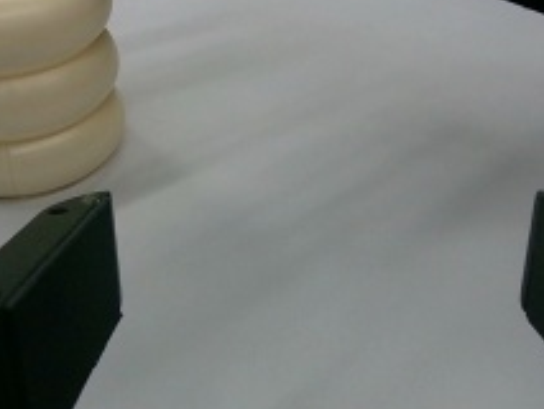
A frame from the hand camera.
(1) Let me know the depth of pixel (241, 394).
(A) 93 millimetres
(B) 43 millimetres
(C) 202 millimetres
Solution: C
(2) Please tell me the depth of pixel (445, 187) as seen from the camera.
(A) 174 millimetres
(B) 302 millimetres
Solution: B
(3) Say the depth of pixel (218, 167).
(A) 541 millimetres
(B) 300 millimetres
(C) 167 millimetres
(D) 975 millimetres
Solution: B
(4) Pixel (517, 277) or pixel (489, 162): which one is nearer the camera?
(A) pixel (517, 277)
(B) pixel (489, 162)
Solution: A
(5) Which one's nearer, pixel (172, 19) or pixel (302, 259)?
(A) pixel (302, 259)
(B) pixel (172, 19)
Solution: A
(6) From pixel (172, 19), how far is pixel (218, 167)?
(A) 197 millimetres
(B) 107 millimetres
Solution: A
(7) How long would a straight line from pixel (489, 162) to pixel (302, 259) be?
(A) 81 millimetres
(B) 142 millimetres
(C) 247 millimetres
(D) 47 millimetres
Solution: B
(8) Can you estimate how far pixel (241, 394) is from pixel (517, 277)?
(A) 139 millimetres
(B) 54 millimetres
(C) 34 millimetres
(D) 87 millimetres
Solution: A
